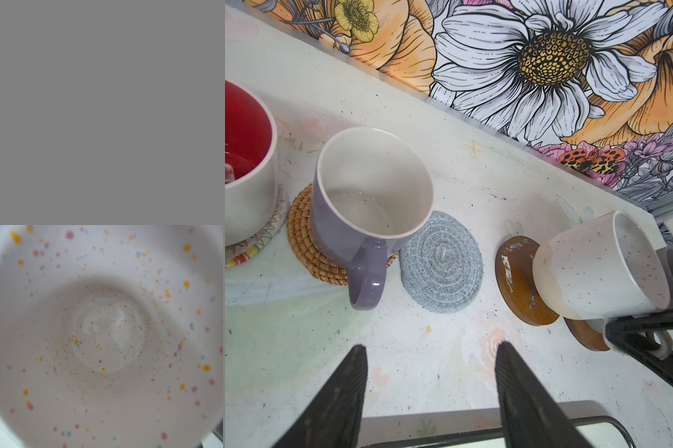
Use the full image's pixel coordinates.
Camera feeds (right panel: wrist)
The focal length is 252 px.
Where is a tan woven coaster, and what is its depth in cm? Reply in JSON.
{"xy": [301, 235], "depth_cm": 22.3}
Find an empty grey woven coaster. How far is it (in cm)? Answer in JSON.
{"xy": [443, 264], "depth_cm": 28.0}
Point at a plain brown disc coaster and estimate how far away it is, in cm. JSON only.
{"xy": [518, 279], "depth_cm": 31.5}
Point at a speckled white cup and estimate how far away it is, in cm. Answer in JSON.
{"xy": [599, 267], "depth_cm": 22.4}
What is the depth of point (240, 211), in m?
0.160
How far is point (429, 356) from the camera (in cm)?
23.7
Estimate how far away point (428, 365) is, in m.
0.233
